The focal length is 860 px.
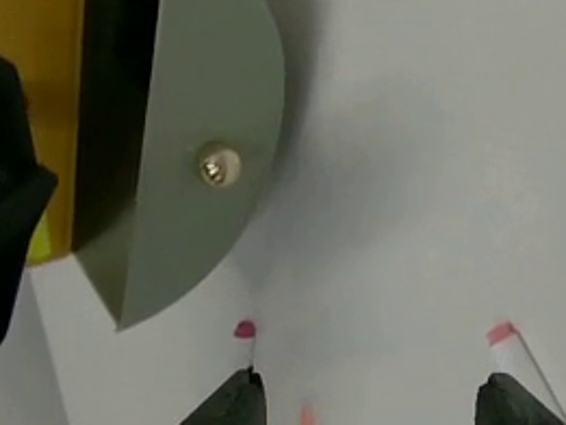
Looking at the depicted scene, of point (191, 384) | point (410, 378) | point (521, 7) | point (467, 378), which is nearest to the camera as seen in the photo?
point (521, 7)

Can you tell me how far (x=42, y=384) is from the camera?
1008mm

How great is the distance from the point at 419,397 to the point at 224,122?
0.539 ft

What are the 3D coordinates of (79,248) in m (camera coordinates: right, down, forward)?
(-0.116, 0.021, 0.508)

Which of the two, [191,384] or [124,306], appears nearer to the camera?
[124,306]

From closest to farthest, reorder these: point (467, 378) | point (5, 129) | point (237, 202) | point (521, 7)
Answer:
point (521, 7)
point (5, 129)
point (467, 378)
point (237, 202)

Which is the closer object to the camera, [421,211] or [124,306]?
[421,211]

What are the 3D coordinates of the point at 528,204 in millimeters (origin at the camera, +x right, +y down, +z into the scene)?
(98, -3, 332)

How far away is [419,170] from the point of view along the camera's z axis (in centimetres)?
38.6

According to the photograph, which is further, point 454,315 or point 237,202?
point 237,202

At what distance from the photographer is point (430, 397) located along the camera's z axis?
0.403 m

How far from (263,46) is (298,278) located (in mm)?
141

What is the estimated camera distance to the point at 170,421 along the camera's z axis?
69.0 cm

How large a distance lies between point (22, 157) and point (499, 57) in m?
0.193

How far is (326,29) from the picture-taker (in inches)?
16.87

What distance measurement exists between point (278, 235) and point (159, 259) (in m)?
0.081

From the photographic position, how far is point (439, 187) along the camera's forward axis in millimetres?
376

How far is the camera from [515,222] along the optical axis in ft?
1.118

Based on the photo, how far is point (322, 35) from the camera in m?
0.433

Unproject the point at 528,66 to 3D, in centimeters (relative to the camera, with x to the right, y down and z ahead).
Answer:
(9.4, -5.6, 32.2)

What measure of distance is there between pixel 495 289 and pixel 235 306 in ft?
0.782

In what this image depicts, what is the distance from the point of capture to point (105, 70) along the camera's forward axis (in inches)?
17.39

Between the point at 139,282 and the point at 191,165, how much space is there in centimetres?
7.1
